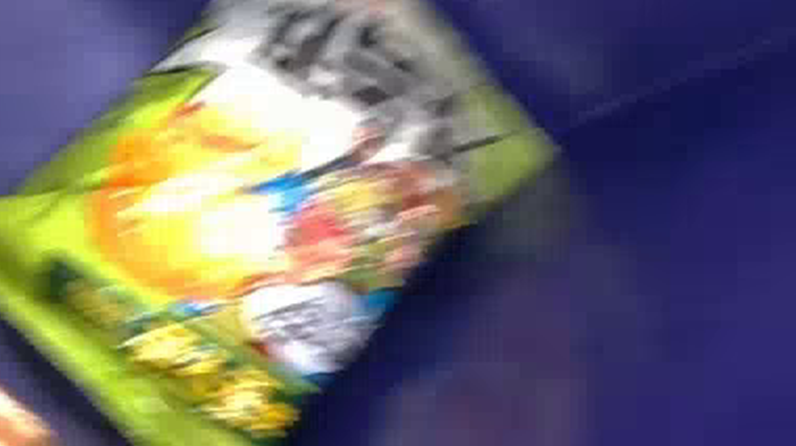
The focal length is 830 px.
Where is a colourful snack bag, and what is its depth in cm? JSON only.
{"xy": [214, 246], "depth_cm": 32.3}
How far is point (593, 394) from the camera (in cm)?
23.5
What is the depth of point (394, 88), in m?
0.362
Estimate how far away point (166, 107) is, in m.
0.334
